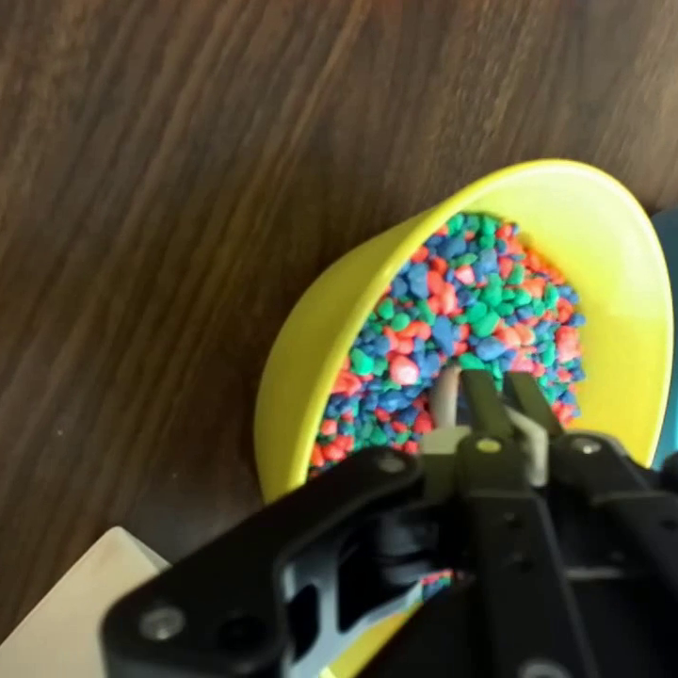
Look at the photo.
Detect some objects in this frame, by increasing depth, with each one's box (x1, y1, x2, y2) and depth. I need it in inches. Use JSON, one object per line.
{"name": "colorful gravel", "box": [310, 213, 585, 473], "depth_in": 8.6}
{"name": "yellow bowl", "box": [254, 160, 673, 678], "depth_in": 8.9}

